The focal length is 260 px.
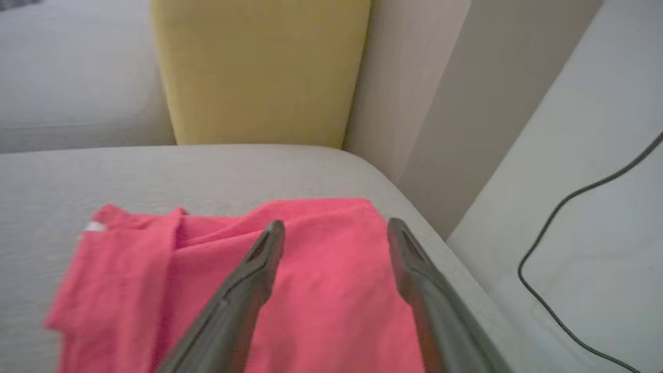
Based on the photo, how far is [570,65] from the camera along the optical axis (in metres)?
0.385

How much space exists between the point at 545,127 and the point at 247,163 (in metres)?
0.494

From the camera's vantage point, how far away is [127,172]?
0.816 ft

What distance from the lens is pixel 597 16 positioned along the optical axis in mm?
345

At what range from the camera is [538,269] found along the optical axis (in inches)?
17.96

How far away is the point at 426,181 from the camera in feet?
1.464

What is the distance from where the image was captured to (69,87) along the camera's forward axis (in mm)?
406

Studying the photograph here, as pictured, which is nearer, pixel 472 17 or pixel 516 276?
pixel 472 17

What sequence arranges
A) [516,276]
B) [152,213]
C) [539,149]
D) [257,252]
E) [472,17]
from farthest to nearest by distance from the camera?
[516,276]
[539,149]
[472,17]
[152,213]
[257,252]

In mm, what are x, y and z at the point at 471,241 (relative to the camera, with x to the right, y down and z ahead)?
(321, 80, 582)

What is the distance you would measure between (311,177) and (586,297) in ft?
1.575

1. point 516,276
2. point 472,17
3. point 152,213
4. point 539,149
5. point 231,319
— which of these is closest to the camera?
point 231,319

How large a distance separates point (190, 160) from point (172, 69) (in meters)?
0.166

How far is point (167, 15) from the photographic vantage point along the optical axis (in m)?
0.302

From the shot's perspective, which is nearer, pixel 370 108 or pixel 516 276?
pixel 370 108

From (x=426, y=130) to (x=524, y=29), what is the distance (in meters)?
0.173

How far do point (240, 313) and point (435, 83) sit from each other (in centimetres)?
36.0

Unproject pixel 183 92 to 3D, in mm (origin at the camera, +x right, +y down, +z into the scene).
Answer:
(-216, -167, 366)

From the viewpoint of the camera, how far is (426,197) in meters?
0.482

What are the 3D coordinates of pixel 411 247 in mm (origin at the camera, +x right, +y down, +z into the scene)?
(28, 14, 90)

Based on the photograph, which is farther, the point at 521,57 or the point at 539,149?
the point at 539,149

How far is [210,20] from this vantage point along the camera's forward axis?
1.017ft

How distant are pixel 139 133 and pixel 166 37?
0.593 feet
